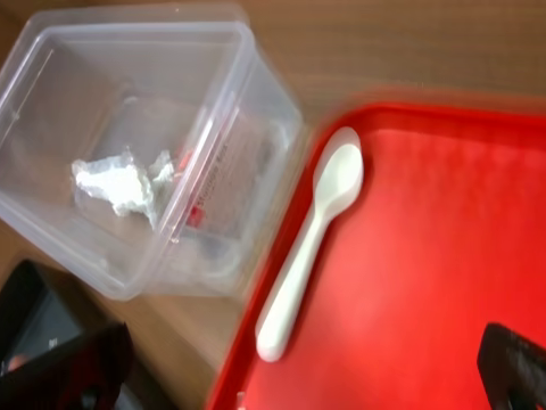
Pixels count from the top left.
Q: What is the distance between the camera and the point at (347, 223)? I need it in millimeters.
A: I'd estimate 255 mm.
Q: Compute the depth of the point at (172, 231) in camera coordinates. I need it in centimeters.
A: Roughly 21.1 cm.
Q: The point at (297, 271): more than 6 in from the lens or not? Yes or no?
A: Yes.
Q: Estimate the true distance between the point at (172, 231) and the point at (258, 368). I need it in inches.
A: The distance is about 4.6 in.
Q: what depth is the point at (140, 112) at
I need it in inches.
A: Estimated at 17.2 in.
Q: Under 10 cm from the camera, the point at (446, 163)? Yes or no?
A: No.
